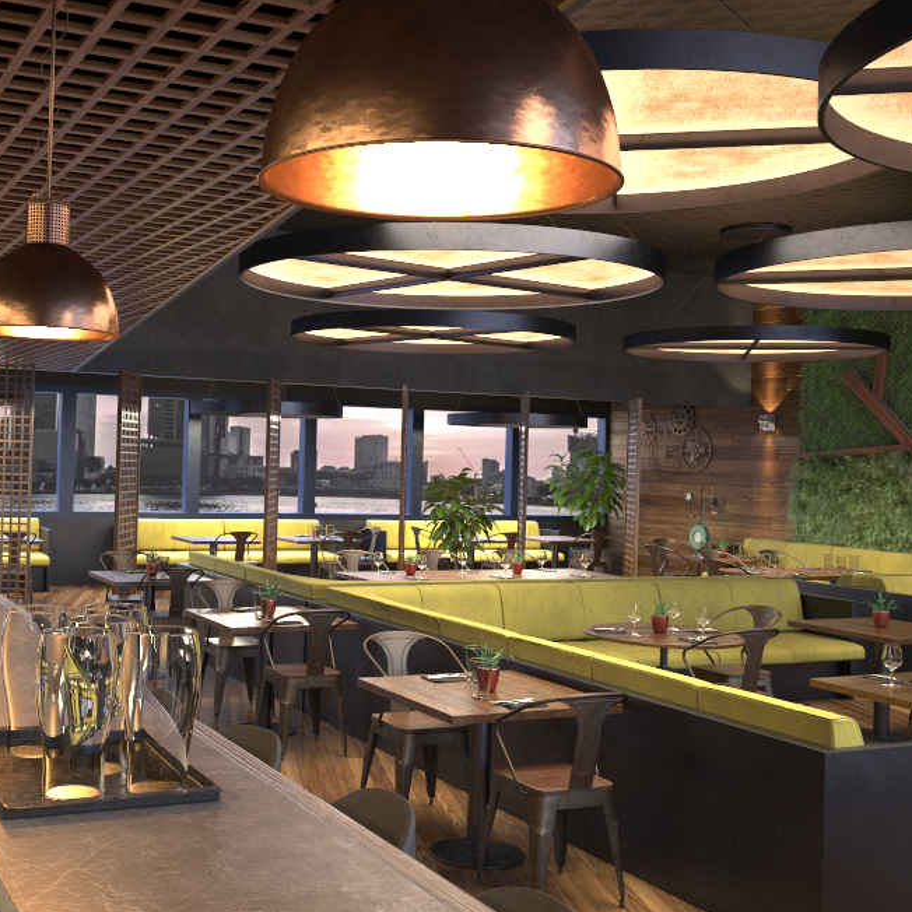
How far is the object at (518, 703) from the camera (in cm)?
552.5
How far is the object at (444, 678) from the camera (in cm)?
612.2
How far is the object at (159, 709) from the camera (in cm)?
161.8
